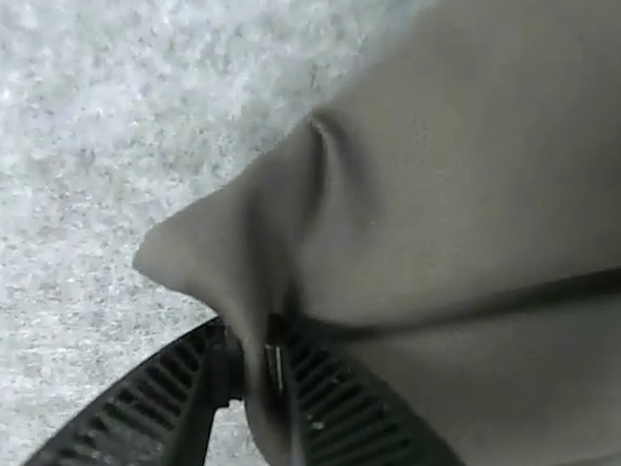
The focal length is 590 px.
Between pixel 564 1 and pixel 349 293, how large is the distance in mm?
73

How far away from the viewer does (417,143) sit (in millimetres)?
127

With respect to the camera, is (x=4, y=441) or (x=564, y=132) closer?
(x=564, y=132)

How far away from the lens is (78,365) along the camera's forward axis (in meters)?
0.17

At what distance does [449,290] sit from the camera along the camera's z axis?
0.14 meters

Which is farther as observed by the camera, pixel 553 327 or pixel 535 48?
pixel 553 327

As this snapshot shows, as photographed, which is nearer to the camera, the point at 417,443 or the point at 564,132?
the point at 417,443

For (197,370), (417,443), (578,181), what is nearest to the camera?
(417,443)

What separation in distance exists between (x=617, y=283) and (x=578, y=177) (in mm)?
27

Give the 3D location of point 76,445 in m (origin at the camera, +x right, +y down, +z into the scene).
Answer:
(-0.034, 0.031, 0.086)

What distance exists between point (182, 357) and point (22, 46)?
7.5 cm

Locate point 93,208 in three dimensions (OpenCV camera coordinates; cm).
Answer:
(-5.3, -0.6, 14.2)

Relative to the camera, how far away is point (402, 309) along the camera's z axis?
0.14m

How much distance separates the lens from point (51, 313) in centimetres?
15.6

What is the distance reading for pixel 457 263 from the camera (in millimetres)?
135

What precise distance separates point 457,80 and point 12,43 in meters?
0.09

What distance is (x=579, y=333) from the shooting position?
0.461 feet

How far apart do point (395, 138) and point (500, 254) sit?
3.5cm

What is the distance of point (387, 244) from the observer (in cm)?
13.4

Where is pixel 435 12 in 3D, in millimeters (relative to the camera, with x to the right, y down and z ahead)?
(25, -44, 120)

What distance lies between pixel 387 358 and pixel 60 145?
0.299 feet

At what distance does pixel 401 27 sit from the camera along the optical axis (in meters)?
0.12

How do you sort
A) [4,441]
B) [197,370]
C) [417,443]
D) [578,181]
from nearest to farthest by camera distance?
[417,443]
[197,370]
[578,181]
[4,441]
